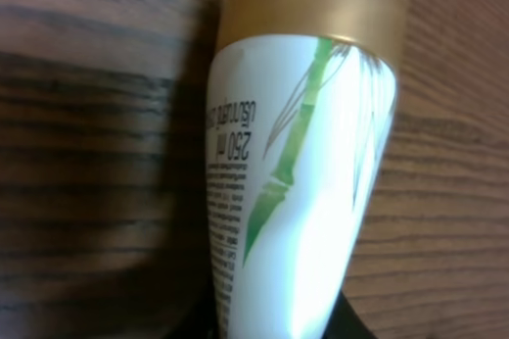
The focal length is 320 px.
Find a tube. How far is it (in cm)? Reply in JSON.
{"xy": [302, 80], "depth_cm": 5.9}
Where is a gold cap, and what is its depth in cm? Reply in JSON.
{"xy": [354, 15], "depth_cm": 6.1}
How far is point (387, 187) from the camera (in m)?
0.138
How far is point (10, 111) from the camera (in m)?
0.076
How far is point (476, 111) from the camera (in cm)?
16.2
